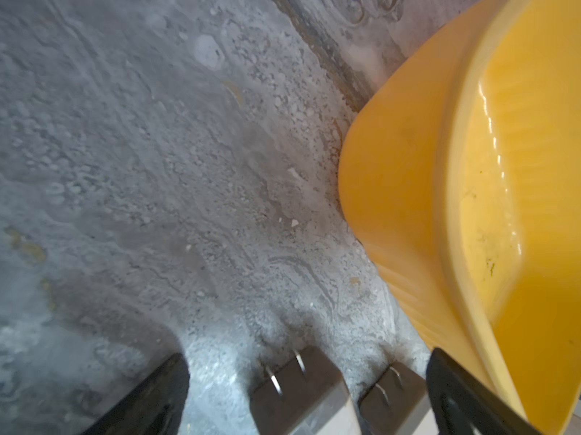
You point straight at the yellow tub at 483,160 after moving 13 cm to the right and 4 cm up.
Along where the gripper points, the separation between its tips and the yellow tub at 483,160 is 12 cm.
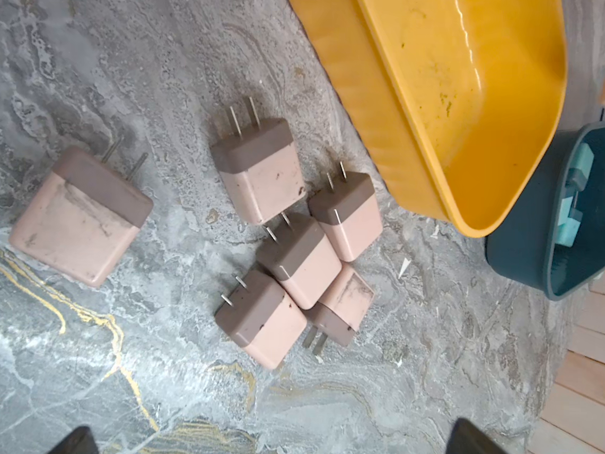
Along where the gripper points, the separation between its tips and the blue bin at 533,225 is 24 cm.
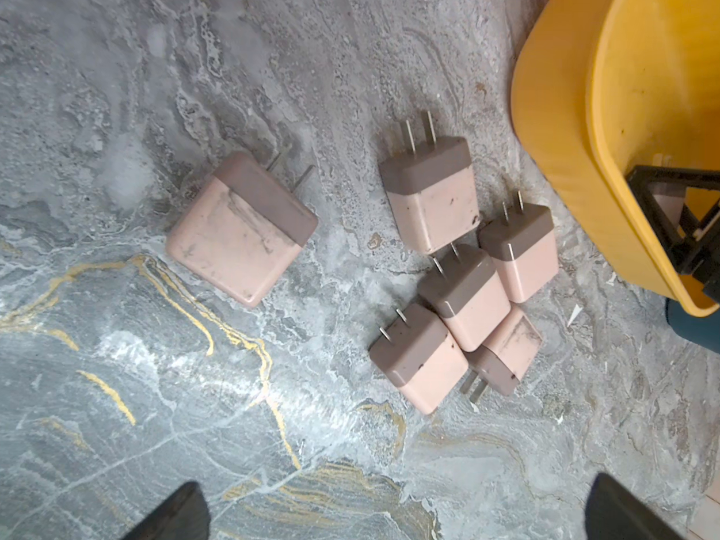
Along where the gripper points, the separation between its tips and the yellow tub at 656,70 is 25 cm.
